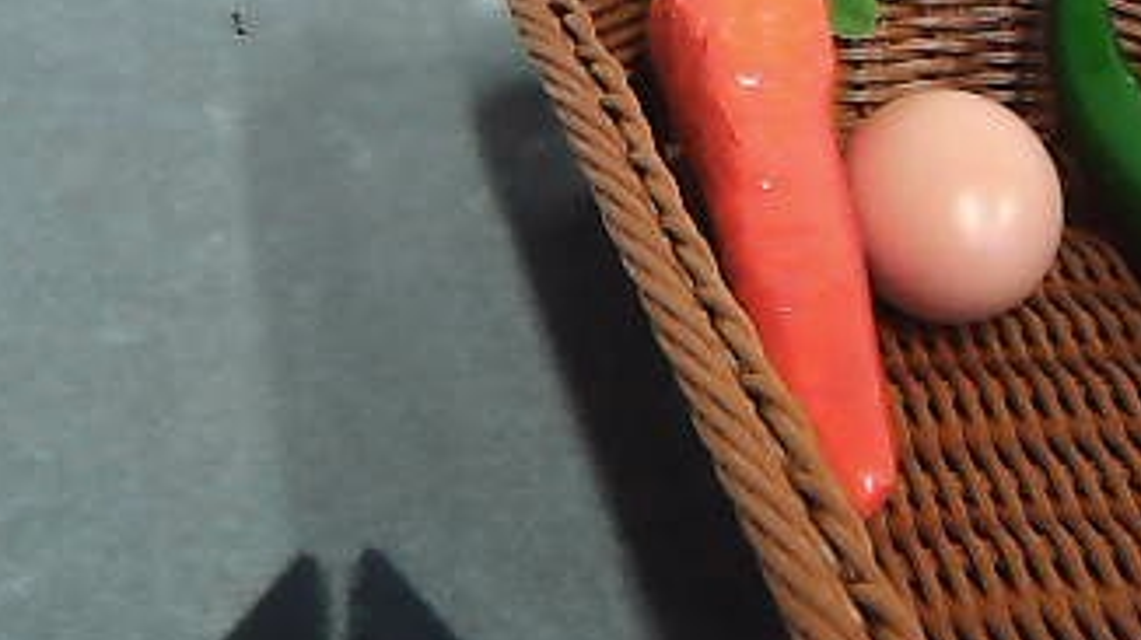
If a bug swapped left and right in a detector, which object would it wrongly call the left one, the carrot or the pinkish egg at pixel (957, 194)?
the pinkish egg
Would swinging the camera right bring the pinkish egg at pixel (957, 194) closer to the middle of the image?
yes
